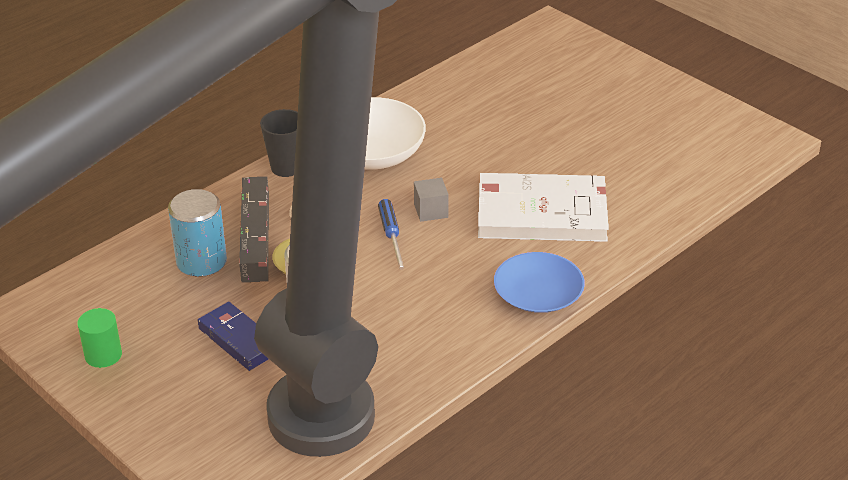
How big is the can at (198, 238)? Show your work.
Actual span ≈ 12.6 cm
Opposite edges: (191, 190), (204, 276)
Span in the image = √((204 − 191)² + (276 − 190)²) = 87 px
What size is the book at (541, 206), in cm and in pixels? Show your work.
Actual span ≈ 19.1 cm
Opposite edges: (479, 205), (606, 208)
Span in the image = √((606 − 479)² + (208 − 205)²) = 127 px
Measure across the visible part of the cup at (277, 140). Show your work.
Actual span ≈ 10.1 cm
Opposite edges: (275, 174), (279, 110)
Span in the image = √((279 − 275)² + (174 − 110)²) = 64 px
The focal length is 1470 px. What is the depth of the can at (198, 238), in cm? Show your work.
Depth = focal length × actual span ÷ span in the image = 1470 × 12.6 ÷ 87 = 212.9 cm
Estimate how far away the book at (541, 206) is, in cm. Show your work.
Depth = focal length × actual span ÷ span in the image = 1470 × 19.1 ÷ 127 = 221.1 cm
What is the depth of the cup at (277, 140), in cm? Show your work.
Depth = focal length × actual span ÷ span in the image = 1470 × 10.1 ÷ 64 = 232.0 cm
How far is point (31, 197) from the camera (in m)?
1.337
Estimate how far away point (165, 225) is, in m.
2.227
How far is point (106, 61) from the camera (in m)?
1.380
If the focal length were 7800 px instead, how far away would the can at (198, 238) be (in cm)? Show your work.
Depth = focal length × actual span ÷ span in the image = 7800 × 12.6 ÷ 87 = 1129.7 cm
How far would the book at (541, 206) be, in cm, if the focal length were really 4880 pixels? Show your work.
Depth = focal length × actual span ÷ span in the image = 4880 × 19.1 ÷ 127 = 733.9 cm
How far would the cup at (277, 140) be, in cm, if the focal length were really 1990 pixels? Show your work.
Depth = focal length × actual span ÷ span in the image = 1990 × 10.1 ÷ 64 = 314.0 cm
